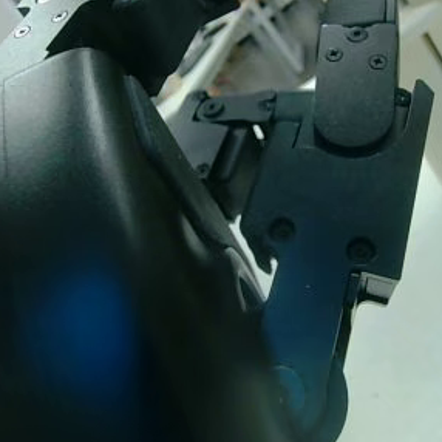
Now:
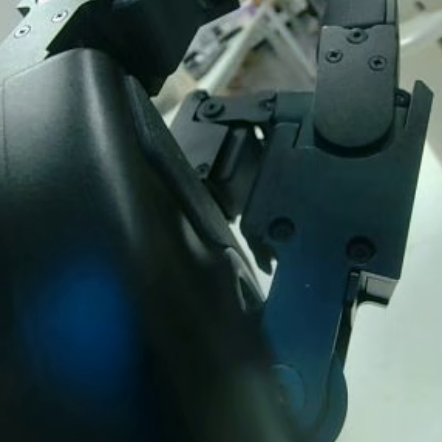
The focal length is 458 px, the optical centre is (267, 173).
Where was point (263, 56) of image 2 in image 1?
[248, 51]
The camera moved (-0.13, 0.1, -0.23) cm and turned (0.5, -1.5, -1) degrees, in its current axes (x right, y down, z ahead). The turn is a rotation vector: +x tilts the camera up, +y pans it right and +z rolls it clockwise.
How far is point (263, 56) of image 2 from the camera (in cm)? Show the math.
Match in image 1: (248, 51)
Lens distortion: small
Corrected for the turn = (248, 51) rotated by (-0.5, 1.5, 1) degrees = (262, 55)
Shift in x = 262 − 263 = -1 px, too small to triangulate
Depth by eye ≈ 259.1 cm
